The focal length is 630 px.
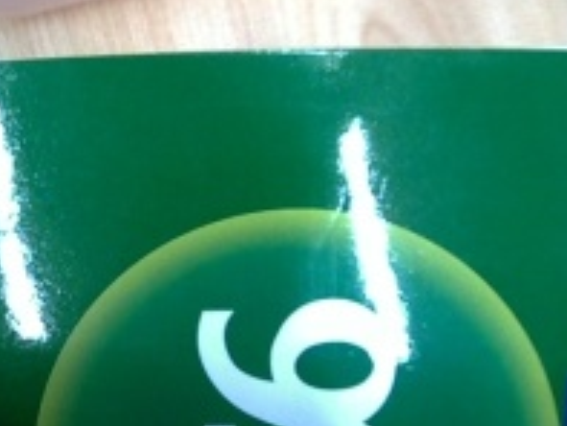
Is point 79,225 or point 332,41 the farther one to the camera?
point 332,41

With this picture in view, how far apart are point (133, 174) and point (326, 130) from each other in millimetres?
21

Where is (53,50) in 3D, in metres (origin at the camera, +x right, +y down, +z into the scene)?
(-0.053, -0.038, 0.141)

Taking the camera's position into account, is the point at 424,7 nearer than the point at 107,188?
No

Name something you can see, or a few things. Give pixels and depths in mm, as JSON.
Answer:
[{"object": "green carton", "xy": [292, 335], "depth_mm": 68}]

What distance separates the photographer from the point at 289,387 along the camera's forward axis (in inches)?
2.69

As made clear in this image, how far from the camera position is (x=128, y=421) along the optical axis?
0.07 metres

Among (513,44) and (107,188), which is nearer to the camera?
(107,188)

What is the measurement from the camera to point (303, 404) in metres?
0.07

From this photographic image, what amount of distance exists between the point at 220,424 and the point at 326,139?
33 millimetres

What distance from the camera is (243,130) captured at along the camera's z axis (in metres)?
0.07

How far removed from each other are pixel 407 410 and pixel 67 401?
0.124ft

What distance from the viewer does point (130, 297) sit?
2.62 inches

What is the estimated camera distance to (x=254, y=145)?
0.07 m

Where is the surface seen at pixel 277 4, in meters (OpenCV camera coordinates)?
(-0.002, -0.049, 0.150)

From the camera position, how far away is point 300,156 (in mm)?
68

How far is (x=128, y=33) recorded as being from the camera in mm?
144

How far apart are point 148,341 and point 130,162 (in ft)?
0.06
